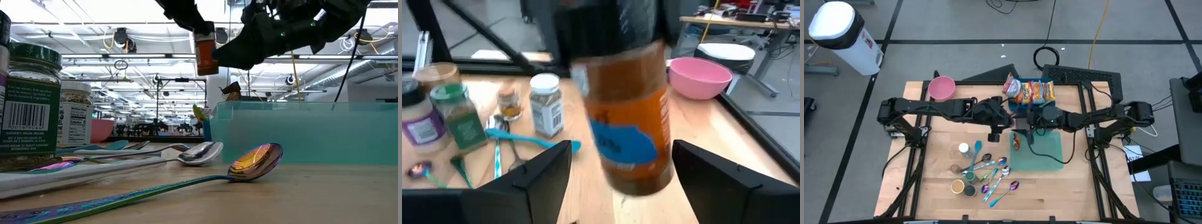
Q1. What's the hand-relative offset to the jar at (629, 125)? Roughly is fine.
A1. The jar at (629, 125) is 0 centimeters to the right, 2 centimeters up and 2 centimeters back.

